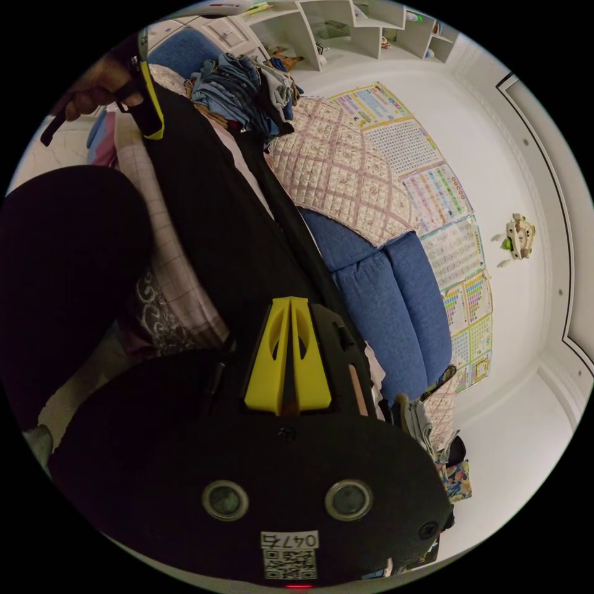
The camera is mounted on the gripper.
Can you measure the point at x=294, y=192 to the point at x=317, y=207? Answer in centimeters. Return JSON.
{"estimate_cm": 18.6}
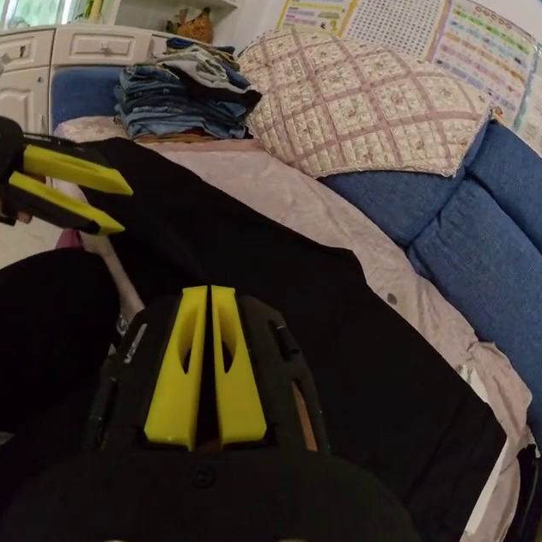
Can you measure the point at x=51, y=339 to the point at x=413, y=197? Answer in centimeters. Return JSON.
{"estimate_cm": 125.4}
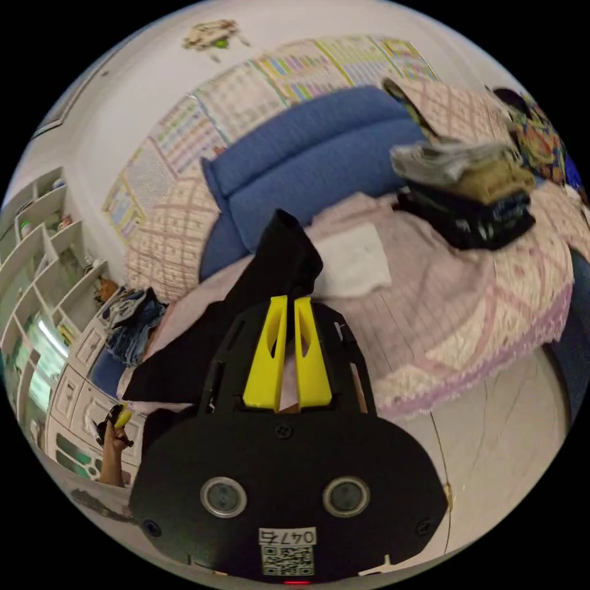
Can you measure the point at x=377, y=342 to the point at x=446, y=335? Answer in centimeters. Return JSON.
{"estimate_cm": 16.1}
